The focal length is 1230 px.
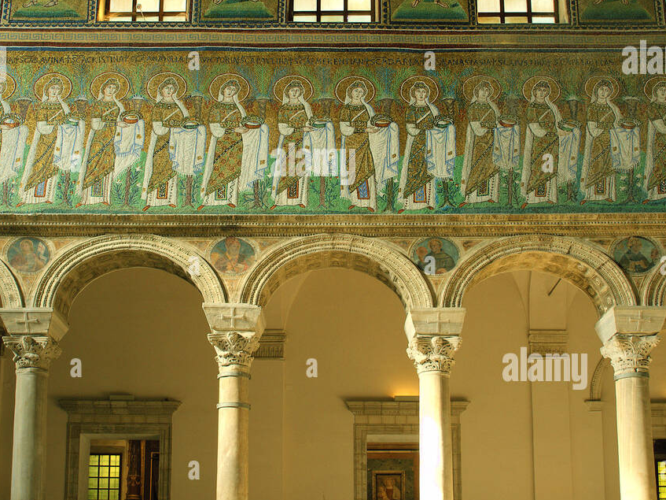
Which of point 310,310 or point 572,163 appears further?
point 310,310

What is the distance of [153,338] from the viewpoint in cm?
1696

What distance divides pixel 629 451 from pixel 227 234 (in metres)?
4.93

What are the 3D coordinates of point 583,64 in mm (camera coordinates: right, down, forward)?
(2906, -2140, 14249)

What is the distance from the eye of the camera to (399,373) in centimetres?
1694

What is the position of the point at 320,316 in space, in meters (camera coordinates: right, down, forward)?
(-0.18, 0.91, 17.13)

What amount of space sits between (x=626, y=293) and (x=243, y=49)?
514 centimetres

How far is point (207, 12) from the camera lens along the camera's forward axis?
47.4 feet

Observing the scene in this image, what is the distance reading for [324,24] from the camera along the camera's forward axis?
47.0 feet

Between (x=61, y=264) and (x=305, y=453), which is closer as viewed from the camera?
(x=61, y=264)

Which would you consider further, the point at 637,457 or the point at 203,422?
the point at 203,422

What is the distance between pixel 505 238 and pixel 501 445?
13.1 feet

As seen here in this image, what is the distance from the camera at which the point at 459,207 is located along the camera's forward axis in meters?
13.8

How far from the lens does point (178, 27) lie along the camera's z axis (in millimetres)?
14295

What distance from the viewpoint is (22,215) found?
13.6 m

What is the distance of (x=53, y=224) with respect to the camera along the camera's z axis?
538 inches

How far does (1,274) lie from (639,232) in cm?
709

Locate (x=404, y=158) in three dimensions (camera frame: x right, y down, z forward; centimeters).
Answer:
(81, -103, 1396)

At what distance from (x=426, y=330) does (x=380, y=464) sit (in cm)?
384

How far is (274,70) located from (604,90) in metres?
3.81

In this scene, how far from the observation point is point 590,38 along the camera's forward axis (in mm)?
14285
